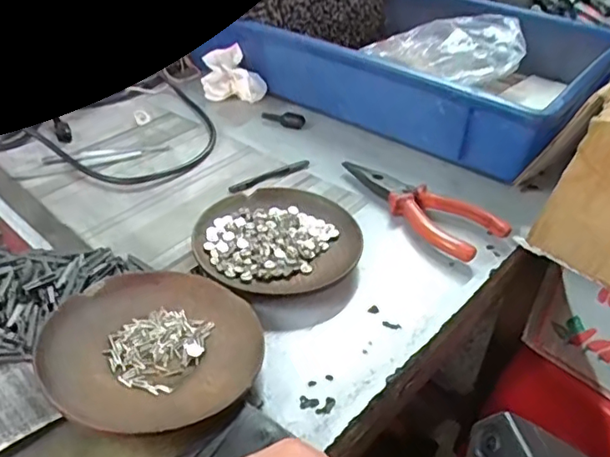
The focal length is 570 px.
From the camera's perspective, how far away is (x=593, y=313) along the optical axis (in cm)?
45.4

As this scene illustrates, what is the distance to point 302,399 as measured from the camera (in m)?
0.306

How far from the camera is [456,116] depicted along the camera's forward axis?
1.591ft

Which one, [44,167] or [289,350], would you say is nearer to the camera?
[289,350]

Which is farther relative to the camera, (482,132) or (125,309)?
(482,132)

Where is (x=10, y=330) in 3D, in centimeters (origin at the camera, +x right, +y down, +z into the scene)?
(-16.7, 5.8, 32.5)

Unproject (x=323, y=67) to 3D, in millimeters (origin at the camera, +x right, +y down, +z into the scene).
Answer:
(18, -158, 562)

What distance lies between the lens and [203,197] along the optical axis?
459 millimetres

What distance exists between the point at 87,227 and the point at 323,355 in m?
0.204

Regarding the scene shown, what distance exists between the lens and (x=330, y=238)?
0.406 meters

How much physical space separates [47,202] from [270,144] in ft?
0.648

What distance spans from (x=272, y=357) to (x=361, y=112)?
0.308 metres

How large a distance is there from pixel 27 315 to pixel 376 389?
20.4 cm

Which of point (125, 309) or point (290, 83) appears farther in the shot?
point (290, 83)

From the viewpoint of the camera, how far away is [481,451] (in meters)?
0.201

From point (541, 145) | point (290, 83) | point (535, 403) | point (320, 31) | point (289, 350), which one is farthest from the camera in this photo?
point (320, 31)

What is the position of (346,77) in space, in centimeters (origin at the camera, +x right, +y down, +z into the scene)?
(4.0, -14.5, 55.0)

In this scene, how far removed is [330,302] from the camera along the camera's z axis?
0.367 metres

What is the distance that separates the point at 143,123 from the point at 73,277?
237mm

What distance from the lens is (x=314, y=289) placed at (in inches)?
14.55

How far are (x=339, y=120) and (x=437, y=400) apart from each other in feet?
1.577

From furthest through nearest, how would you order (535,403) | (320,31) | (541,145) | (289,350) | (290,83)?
1. (320,31)
2. (290,83)
3. (535,403)
4. (541,145)
5. (289,350)

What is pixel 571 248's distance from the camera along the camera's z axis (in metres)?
0.393
